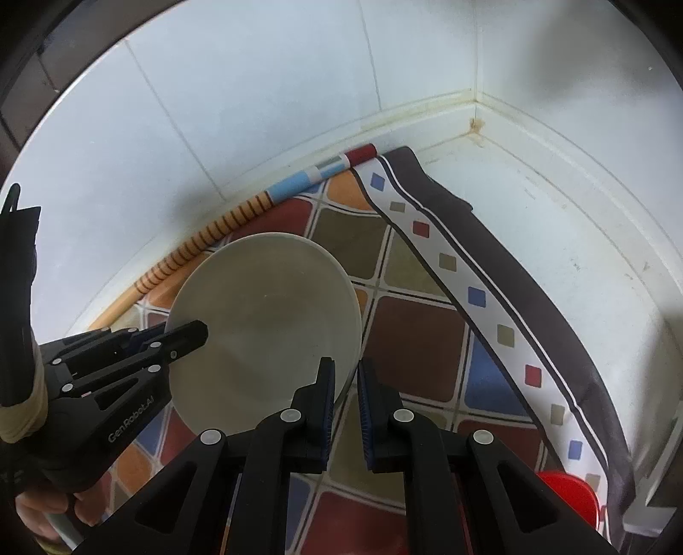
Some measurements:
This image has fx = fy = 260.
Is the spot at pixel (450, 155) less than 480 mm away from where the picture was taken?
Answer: Yes
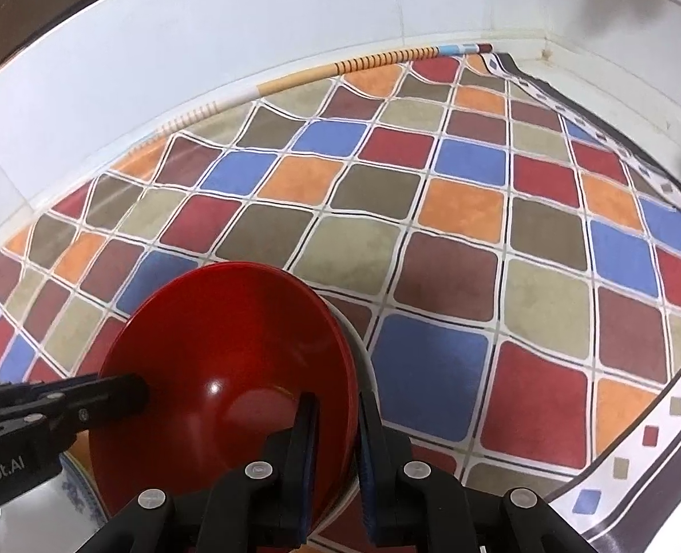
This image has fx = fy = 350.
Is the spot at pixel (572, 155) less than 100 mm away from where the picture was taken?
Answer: No
